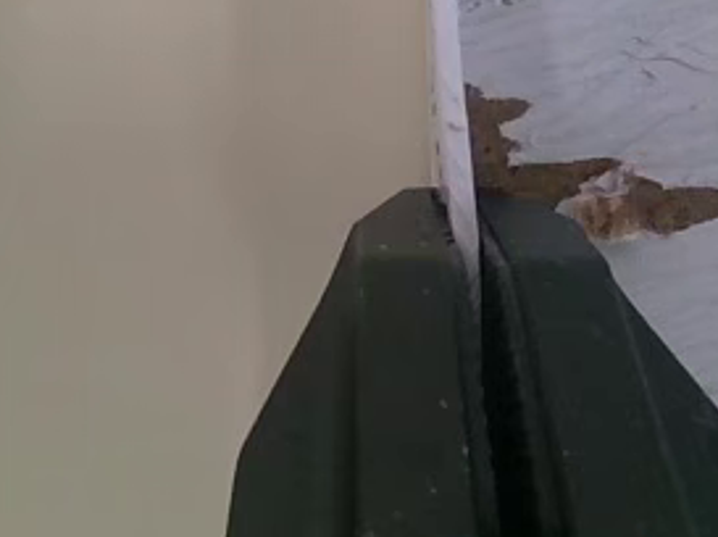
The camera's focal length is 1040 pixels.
Query: Which is the more faraway one, point (x=540, y=417) or point (x=106, y=153)?
Result: It's point (x=106, y=153).
Query: Report the depth value at point (x=443, y=248).
Result: Point (x=443, y=248) sits about 8.1 cm away.
Query: Find the depth of point (x=485, y=275).
Result: I'd say 8.0 cm.
Query: closer one? point (x=666, y=464) / point (x=72, y=190)
Result: Point (x=666, y=464) is the nearer one.
Query: does the camera sit more than 5.3 cm from point (x=14, y=17)
(Y/N)
Result: Y
